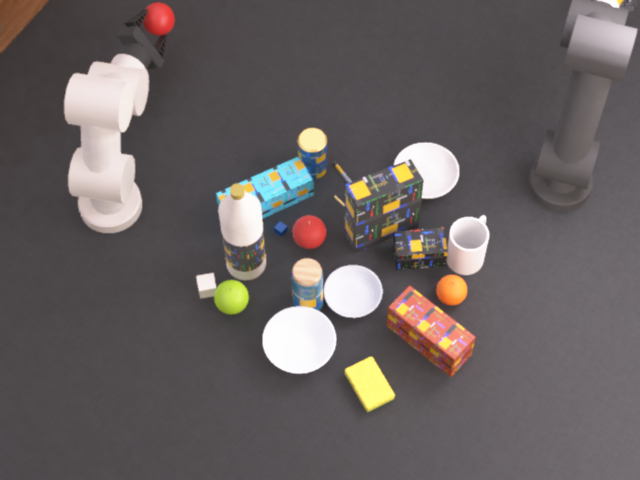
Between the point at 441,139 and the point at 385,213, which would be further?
the point at 441,139

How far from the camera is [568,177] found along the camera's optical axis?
2.79 m

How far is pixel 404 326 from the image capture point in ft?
8.81

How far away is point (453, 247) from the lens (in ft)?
9.00

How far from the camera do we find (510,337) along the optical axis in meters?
2.74

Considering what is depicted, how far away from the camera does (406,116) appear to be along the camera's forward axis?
3.02 m

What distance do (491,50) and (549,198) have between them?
1.505 ft

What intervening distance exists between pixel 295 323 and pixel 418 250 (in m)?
0.31

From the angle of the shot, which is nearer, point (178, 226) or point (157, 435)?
point (157, 435)

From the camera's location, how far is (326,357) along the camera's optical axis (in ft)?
8.82

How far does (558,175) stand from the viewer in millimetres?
2798

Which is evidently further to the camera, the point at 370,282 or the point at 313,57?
the point at 313,57

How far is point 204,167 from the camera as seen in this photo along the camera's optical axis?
2959 mm

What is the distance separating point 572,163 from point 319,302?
631 millimetres

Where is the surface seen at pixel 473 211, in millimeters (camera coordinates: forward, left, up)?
(2895, -350, 65)

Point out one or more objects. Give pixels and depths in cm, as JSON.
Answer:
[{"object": "box", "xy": [382, 205], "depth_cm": 271.0}, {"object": "sponge", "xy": [369, 384], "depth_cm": 266.1}]

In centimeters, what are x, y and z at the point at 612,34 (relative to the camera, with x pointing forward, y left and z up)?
(247.6, -57.1, 40.1)

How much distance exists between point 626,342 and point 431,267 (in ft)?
1.48
